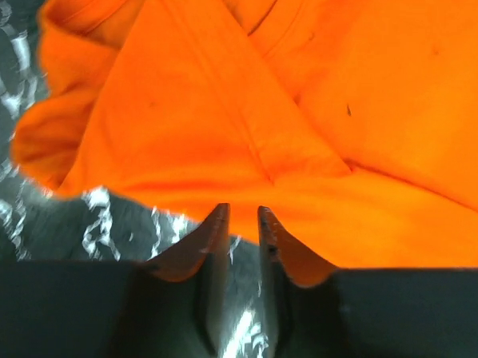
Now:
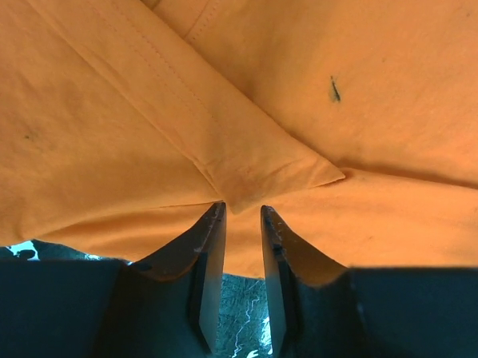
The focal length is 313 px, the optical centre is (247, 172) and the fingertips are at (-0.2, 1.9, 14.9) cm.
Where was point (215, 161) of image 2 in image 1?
[264, 146]
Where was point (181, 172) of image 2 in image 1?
[239, 151]
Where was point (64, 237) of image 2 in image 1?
[142, 192]
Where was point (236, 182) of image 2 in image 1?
[276, 164]
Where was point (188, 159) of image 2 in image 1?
[245, 142]
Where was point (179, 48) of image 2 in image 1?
[259, 63]
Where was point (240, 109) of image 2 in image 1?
[291, 110]
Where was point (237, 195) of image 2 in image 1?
[276, 175]
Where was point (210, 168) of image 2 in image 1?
[260, 151]
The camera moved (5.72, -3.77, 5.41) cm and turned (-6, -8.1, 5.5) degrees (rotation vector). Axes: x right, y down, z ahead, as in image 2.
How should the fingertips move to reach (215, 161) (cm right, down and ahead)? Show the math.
Same point in image 1: (264, 146)
Lens distortion: small
Corrected for the turn = (264, 146) rotated by (6, 8.1, -5.5) degrees = (305, 108)
Disparity in x = 305 - 215 = 90 px
Pixels from centre = 305 - 247 = 58 px
Depth = (focal length * move right - pixels from centre * move ahead) / disparity = (313 * 5.72 - 58 * 5.41) / 90 = (1790.36 - 313.78) / 90 = 1476.58 / 90 = 16.4 cm
Right of the camera = (x - centre x) * depth / focal length = (215 - 247) * 16.4 / 313 = -1.7 cm
Down from the camera = (y - centre y) * depth / focal length = (161 - 172) * 16.4 / 313 = -0.6 cm
From the fingertips = (right, down, depth) - fingertips = (-1.7, -0.6, 16.4) - (-0.2, 1.9, 14.9) = (-1.5, -2.5, 1.5) cm
Would the fingertips close on that exact spot? no
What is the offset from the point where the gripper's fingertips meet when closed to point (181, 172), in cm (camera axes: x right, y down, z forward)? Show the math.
Same point in image 1: (239, 151)
Lens distortion: small
Corrected for the turn = (239, 151) rotated by (6, 8.1, -5.5) degrees = (280, 116)
Disparity in x = 280 - 181 = 99 px
Pixels from centre = 280 - 247 = 33 px
Depth = (focal length * move right - pixels from centre * move ahead) / disparity = (313 * 5.72 - 33 * 5.41) / 99 = (1790.36 - 178.53) / 99 = 1611.83 / 99 = 16.3 cm
Right of the camera = (x - centre x) * depth / focal length = (181 - 247) * 16.3 / 313 = -3.4 cm
Down from the camera = (y - centre y) * depth / focal length = (172 - 172) * 16.3 / 313 = 0.0 cm
From the fingertips = (right, down, depth) - fingertips = (-3.4, 0.0, 16.3) - (-0.2, 1.9, 14.9) = (-3.2, -1.9, 1.4) cm
Would the fingertips close on that exact spot? no
